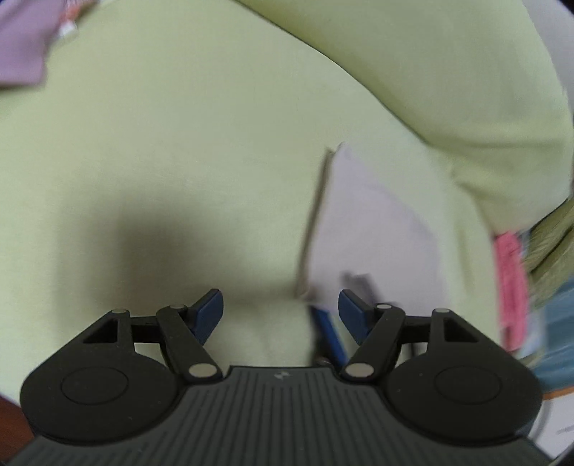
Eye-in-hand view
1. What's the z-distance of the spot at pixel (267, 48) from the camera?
32.7 cm
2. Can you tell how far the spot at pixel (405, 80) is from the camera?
42.0 cm
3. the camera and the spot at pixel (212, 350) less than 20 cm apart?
yes
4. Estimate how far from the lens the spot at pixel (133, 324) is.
8.2 cm
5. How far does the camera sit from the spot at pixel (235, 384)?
5.5 cm
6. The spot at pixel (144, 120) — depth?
19.1 cm
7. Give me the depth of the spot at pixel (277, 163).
25.2 cm
